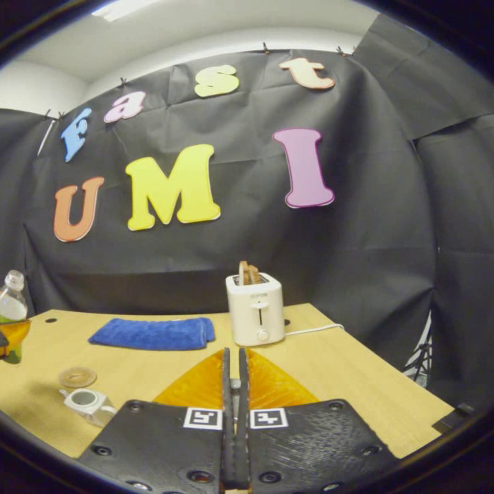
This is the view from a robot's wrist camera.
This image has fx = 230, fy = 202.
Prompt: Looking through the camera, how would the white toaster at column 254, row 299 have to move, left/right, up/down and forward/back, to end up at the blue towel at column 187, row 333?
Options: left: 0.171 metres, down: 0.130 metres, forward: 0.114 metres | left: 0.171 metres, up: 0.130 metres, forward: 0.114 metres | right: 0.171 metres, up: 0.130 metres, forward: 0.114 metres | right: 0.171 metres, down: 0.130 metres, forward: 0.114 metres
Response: left: 0.171 metres, down: 0.130 metres, forward: 0.114 metres

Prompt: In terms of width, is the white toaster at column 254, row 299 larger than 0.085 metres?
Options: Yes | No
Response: Yes

